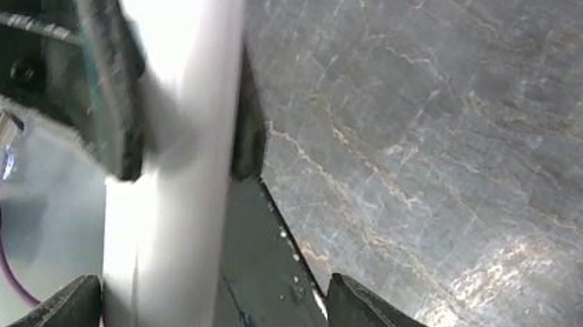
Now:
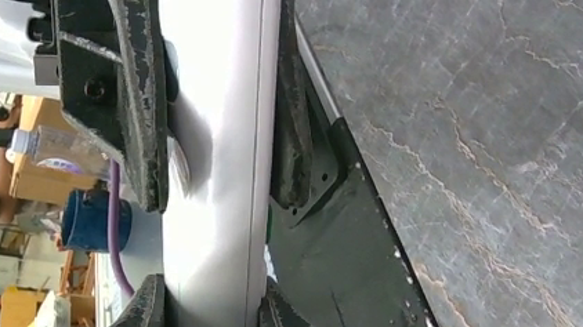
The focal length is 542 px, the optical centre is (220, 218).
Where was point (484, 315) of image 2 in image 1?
[364, 282]
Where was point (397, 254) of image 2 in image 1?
[283, 234]
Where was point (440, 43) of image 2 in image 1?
[311, 38]
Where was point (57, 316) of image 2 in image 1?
out of view
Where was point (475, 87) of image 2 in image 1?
[345, 79]
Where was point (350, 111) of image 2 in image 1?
hidden
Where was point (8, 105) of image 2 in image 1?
out of view
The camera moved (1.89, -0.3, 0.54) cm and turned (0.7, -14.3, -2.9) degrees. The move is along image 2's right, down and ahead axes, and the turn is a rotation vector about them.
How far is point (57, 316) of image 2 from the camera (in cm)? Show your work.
In image 1: out of view, so can't triangulate
Estimated depth ~ 272.9 cm
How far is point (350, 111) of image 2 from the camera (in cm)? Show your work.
In image 1: hidden, so can't triangulate
Estimated depth ~ 39.3 cm
